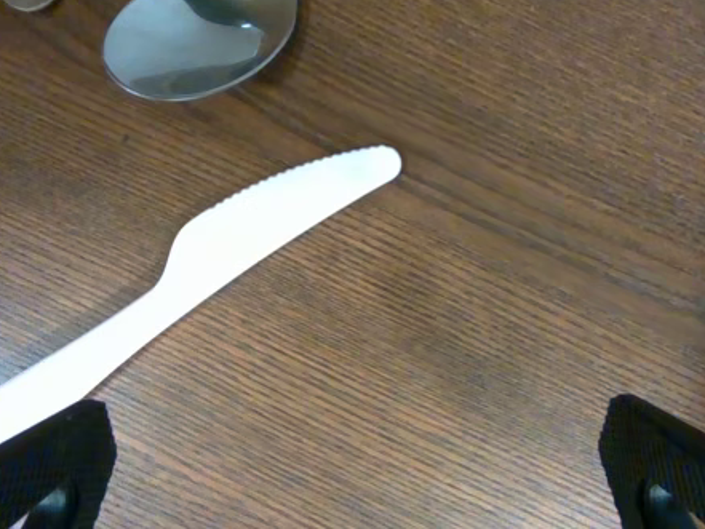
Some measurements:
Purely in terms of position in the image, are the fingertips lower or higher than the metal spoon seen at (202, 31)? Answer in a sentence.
The fingertips are lower in the image.
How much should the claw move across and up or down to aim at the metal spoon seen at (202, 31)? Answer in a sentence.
The offset is 46 millimetres to the left and 61 millimetres up.
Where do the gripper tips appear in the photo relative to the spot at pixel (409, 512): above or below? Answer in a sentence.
In the photo, the gripper tips are above the spot at pixel (409, 512).
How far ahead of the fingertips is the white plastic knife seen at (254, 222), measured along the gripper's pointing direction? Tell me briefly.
76 millimetres or so.
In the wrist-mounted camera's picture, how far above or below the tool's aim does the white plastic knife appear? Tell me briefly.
Should be 7 millimetres up.
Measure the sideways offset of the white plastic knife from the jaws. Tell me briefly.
It's 32 millimetres to the left.
